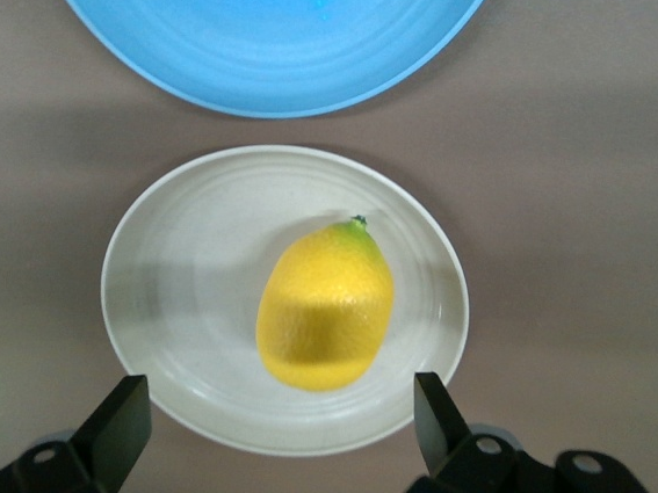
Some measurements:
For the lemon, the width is 6.0 cm.
